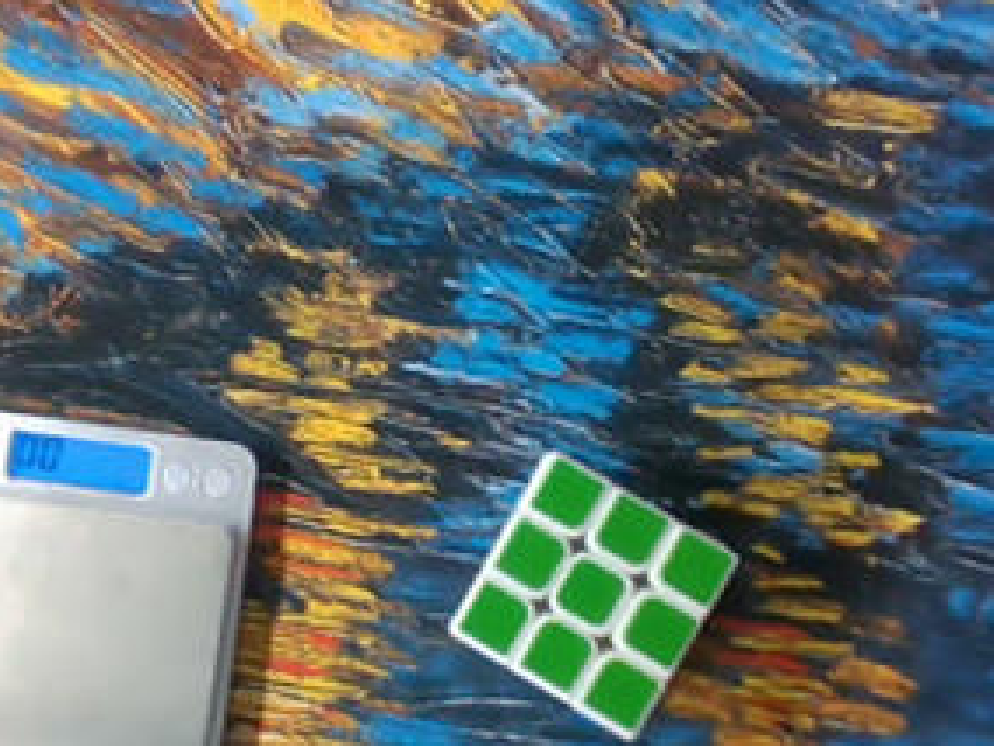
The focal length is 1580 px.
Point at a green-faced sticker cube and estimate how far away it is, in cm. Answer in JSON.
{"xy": [593, 597], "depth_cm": 40.5}
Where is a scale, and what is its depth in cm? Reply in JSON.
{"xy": [71, 523], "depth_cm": 46.0}
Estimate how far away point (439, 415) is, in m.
0.463
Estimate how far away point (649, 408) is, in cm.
45.7
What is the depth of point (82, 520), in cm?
46.0
